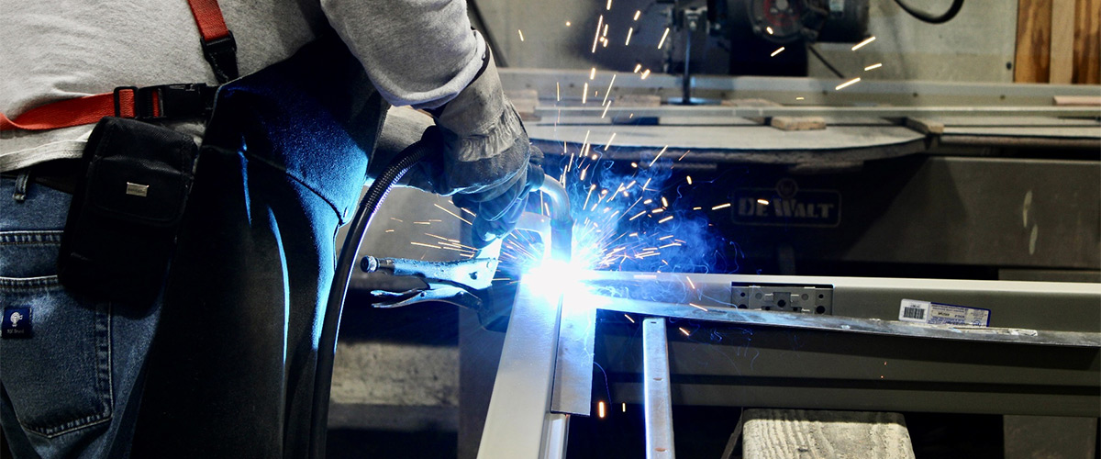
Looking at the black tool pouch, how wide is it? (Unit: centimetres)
11.6 cm wide.

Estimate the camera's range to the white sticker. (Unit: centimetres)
About 135.5 cm from the camera.

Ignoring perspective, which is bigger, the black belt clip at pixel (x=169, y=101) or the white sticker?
Going with the white sticker.

